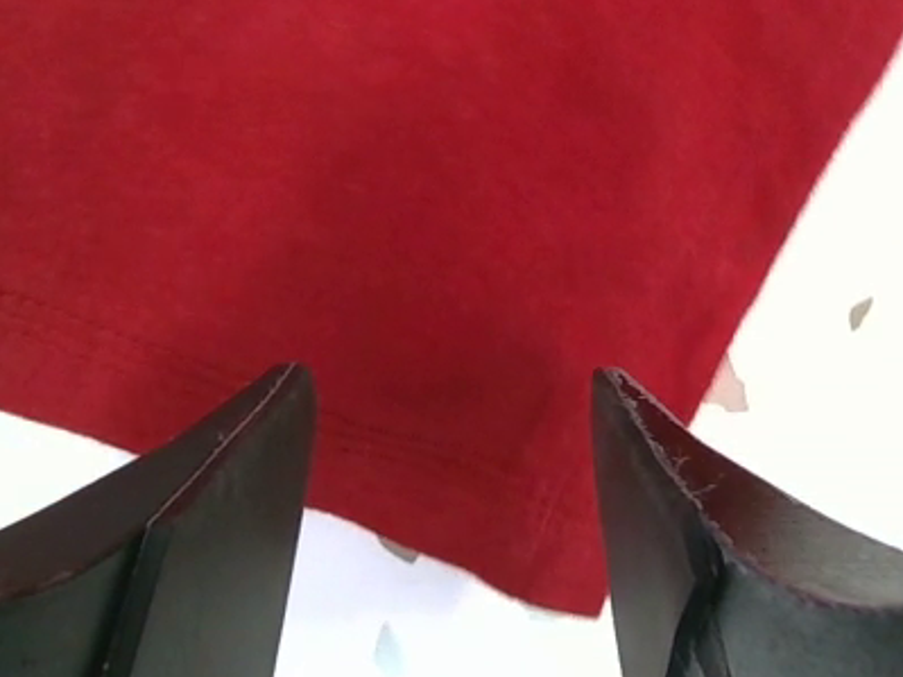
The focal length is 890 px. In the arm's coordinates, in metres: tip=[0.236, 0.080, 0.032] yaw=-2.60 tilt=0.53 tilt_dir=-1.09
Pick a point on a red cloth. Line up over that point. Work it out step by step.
Red cloth: at (417, 44)
Going straight down, the gripper lands at: (449, 325)
Error right in the image ≈ -0.005 m
Error up in the image ≈ 0.053 m
Image right, in the arm's axes = (cos(yaw), sin(yaw)) = (cos(-2.60), sin(-2.60)) = (-0.857, -0.516)
Image up, in the arm's axes = (-sin(yaw), cos(yaw)) = (0.516, -0.857)
Move = error right · image right + error up · image up = -0.005 · (-0.857, -0.516) + 0.053 · (0.516, -0.857) = (0.032, -0.043) m
Goal = tip + move = (0.236, 0.080) + (0.032, -0.043) = (0.268, 0.037) m
Distance to move = √(0.032² + (-0.043)²) = 0.054 m
Lined up before the move (within 0.02 m)? 0.054 ≥ 0.02, so no
